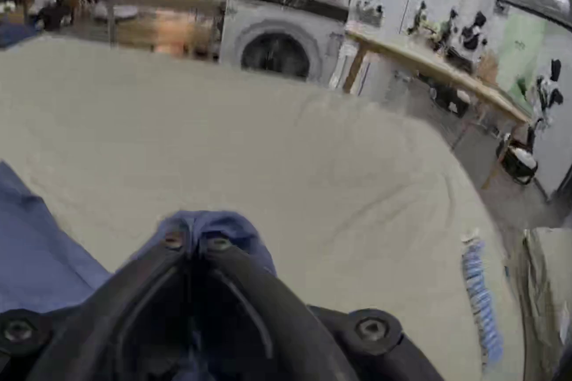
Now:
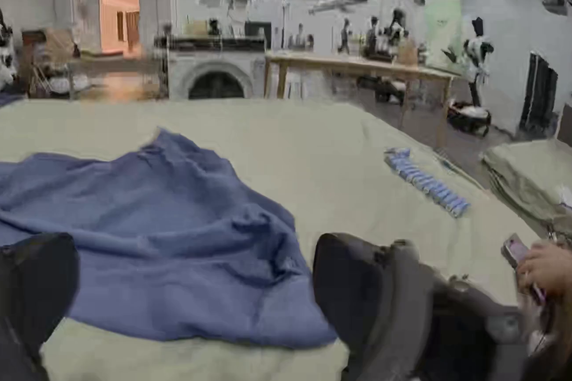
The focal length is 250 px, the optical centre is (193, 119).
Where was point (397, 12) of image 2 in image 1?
[480, 17]
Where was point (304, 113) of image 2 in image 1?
[385, 134]
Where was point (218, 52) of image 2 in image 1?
[287, 10]
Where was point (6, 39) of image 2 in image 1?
out of view
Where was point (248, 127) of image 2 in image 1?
[317, 147]
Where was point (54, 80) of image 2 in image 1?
[101, 4]
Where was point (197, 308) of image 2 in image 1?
out of view
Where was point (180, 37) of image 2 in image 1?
out of view
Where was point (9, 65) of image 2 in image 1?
out of view
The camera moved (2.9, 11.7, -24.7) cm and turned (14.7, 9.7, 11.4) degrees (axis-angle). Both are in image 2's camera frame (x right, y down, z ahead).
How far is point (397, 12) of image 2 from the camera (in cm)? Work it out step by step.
Same point in image 1: (480, 17)
Lens distortion: too large to triangulate
Estimated depth ≈ 294.0 cm
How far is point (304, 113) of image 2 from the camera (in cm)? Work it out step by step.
Same point in image 1: (385, 134)
Lens distortion: too large to triangulate
Estimated depth ≈ 86.8 cm
